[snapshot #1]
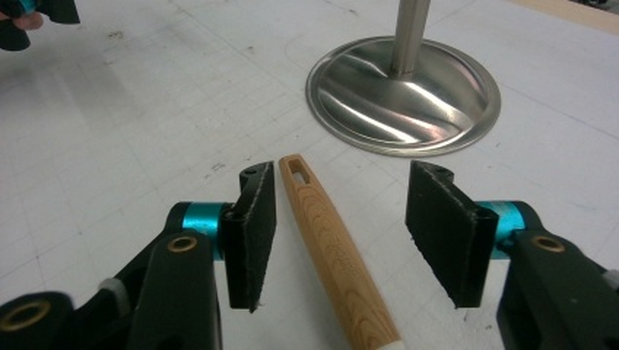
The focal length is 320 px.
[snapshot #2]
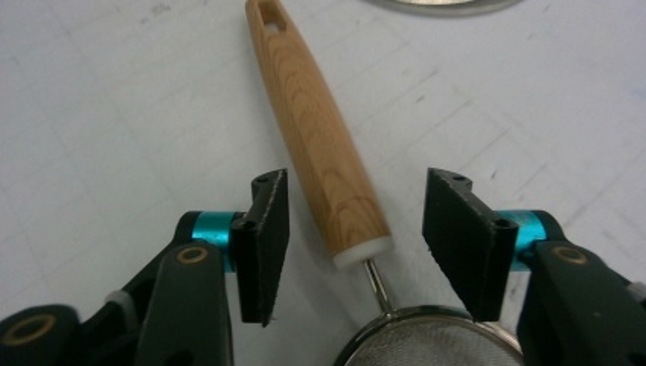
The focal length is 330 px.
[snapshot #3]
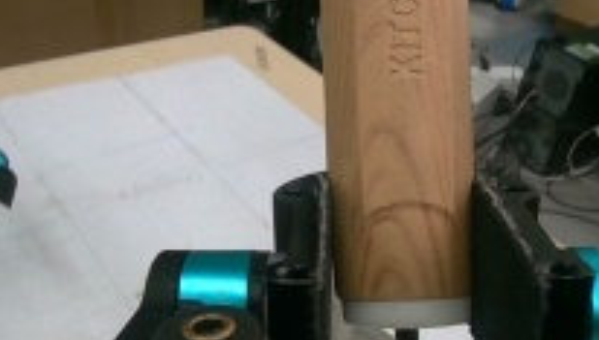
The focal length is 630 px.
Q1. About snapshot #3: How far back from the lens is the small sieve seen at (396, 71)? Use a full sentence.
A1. The image puts the small sieve seen at (396, 71) at a depth of 9.9 cm.

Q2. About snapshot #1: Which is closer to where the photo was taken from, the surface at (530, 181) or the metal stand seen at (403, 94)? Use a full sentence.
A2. Measured from the camera, the closer of the surface at (530, 181) and the metal stand seen at (403, 94) is the surface at (530, 181).

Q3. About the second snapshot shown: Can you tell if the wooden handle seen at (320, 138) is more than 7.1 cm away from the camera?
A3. yep

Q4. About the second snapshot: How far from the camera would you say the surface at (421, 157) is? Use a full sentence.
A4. From the look of it, the surface at (421, 157) is 12.8 cm from the camera.

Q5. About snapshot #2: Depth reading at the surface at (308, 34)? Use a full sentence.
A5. The estimated depth of the surface at (308, 34) from the camera is 15.1 cm.

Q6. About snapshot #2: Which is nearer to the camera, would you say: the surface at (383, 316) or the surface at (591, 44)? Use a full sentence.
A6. Of the surface at (383, 316) and the surface at (591, 44), the one in front from the camera's view is the surface at (383, 316).

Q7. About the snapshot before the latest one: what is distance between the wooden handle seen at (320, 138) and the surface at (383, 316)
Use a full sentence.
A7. The vector from the wooden handle seen at (320, 138) to the surface at (383, 316) has a length of 6.1 cm.

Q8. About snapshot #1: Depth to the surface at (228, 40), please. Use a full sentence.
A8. The estimated depth of the surface at (228, 40) from the camera is 31.5 cm.

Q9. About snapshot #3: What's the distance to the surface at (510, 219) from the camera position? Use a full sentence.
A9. Along the camera's viewing axis, the surface at (510, 219) is 8.5 cm out.

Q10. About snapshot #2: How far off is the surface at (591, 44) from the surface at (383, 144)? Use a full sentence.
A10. A straight line from the surface at (383, 144) to the surface at (591, 44) would be 11.3 cm long.

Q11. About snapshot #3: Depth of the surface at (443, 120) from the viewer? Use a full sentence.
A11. The estimated depth of the surface at (443, 120) from the camera is 9.9 cm.

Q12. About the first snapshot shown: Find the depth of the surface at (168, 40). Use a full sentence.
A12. Seen from the camera, the surface at (168, 40) lies at a depth of 32.4 cm.

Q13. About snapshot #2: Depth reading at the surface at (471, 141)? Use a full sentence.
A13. The camera's distance to the surface at (471, 141) comes out to 13.1 cm.

